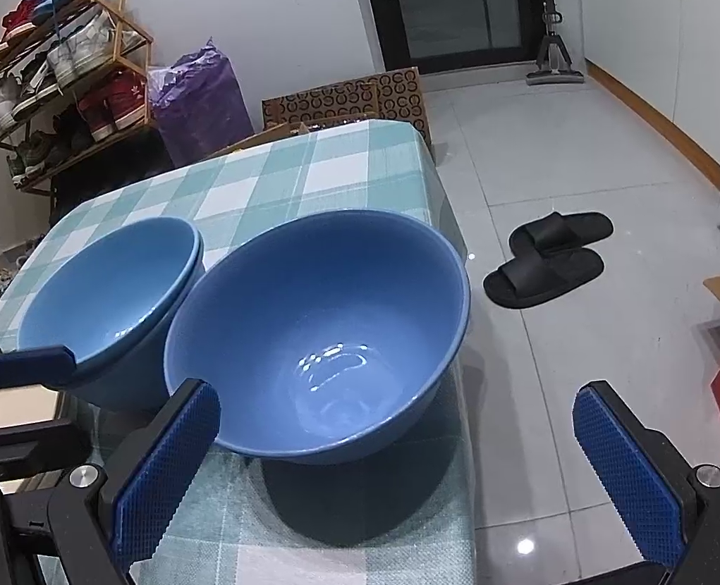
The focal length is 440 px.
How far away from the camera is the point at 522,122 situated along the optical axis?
4.685 ft

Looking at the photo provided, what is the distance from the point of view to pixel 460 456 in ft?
0.760

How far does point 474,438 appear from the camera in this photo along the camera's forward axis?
27.14 inches

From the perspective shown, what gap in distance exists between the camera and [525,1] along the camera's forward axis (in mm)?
1484

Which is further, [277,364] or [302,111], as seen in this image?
[302,111]

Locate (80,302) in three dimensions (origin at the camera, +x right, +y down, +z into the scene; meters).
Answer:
(-0.247, 0.013, 0.323)

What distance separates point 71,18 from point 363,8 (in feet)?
2.934

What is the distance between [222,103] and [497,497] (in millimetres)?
1141

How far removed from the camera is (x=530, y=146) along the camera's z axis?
1.297 m

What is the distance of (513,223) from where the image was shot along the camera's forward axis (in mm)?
1046

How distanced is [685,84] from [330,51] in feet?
3.602

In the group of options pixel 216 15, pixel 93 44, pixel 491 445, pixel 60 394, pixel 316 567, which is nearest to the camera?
pixel 316 567

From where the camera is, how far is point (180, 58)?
103.9 cm

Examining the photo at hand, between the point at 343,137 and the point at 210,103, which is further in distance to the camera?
the point at 210,103

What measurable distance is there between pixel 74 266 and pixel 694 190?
1385mm

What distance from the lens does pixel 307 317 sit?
0.977 feet

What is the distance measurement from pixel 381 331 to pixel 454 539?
0.141m

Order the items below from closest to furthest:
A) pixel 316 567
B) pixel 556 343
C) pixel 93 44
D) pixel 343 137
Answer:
pixel 316 567 < pixel 343 137 < pixel 556 343 < pixel 93 44

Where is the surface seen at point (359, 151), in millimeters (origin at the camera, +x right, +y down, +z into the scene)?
(-2, -178, 532)

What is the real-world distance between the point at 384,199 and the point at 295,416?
0.251 meters

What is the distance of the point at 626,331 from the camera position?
73.5 cm

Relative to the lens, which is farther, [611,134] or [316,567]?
[611,134]

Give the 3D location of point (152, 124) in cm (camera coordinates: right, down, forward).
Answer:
(-60.5, -46.7, 107.2)
